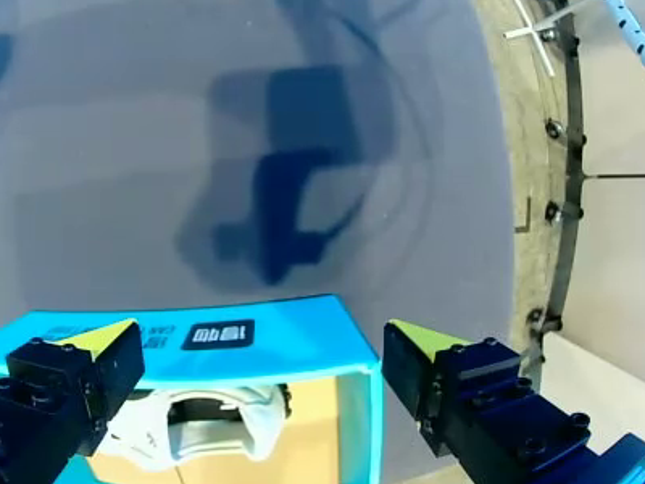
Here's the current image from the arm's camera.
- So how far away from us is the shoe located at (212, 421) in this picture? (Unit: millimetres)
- 290mm
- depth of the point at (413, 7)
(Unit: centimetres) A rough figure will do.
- 32cm
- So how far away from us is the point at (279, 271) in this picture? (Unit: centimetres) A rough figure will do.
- 33cm
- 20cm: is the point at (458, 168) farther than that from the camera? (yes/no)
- yes
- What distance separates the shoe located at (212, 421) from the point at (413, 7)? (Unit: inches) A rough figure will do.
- 19in
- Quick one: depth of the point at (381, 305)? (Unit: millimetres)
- 358mm
